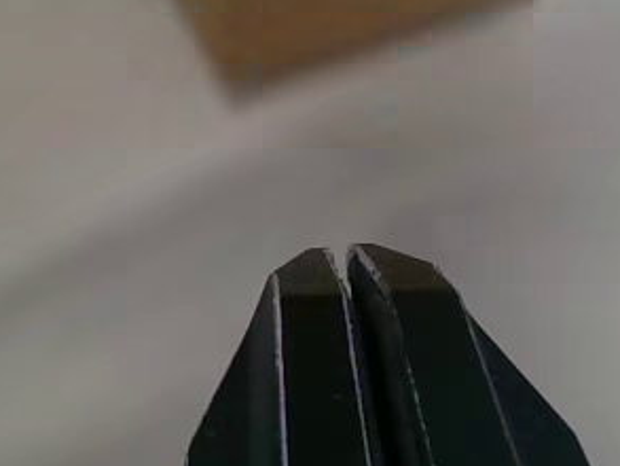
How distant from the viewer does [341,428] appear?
66 millimetres

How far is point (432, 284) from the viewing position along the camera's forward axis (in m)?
0.080

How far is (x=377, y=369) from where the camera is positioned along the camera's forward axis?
7.3 centimetres

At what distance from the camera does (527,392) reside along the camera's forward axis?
0.070 meters

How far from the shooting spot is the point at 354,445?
0.064m
